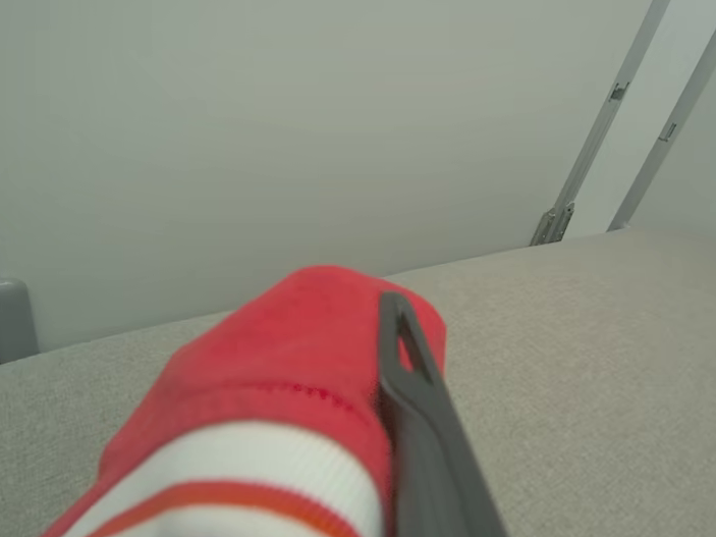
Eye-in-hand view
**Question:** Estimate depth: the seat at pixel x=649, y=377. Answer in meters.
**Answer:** 0.383

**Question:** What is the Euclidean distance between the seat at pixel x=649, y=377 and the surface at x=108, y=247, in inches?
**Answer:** 22.1

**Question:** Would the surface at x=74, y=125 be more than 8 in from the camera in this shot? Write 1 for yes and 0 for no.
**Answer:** 1

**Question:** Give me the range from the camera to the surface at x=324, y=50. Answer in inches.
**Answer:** 22.8

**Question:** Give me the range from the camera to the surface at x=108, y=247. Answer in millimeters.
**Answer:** 575

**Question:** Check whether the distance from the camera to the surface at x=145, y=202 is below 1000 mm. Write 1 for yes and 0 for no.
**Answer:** 1

